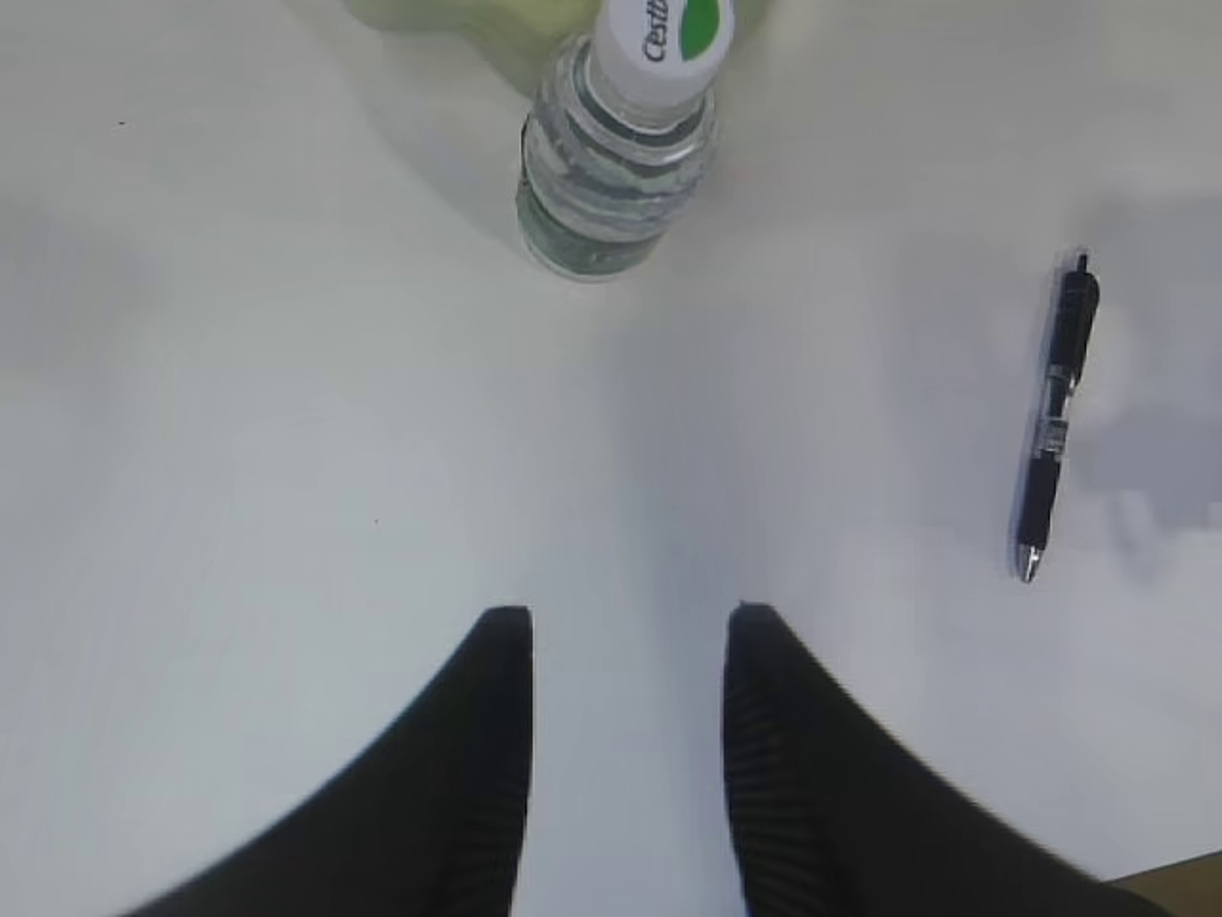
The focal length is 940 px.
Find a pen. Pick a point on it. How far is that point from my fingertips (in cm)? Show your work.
Where the fingertips would meet: at (632, 705), depth: about 12.0 cm
Pen: at (1079, 287), depth: about 42.0 cm
Ahead = object depth - fingertip depth = 42.0 - 12.0 = 30.0 cm
Right of the fingertips: about 20.5 cm
Down from the fingertips: about -9.7 cm
Straight-line distance = sqrt(ahead^2 + right^2 + down^2) = sqrt(30.0^2 + 20.5^2 + (-9.7)^2) = 37.6 cm
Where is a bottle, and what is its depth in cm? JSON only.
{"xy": [621, 123], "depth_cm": 25.3}
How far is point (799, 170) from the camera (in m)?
0.412
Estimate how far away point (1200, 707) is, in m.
0.424
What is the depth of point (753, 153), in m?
0.410
